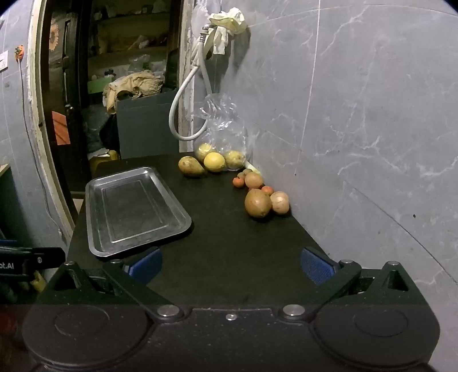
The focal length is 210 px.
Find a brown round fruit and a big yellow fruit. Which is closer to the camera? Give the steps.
Brown round fruit: pixel (258, 204), depth ≈ 42.9 cm
Big yellow fruit: pixel (213, 162), depth ≈ 58.0 cm
Compare the depths: 42.9 < 58.0
Answer: brown round fruit
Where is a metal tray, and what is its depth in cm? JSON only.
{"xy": [132, 209], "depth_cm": 43.2}
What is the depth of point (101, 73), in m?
1.48
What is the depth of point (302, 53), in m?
0.34
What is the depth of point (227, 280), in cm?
31.7
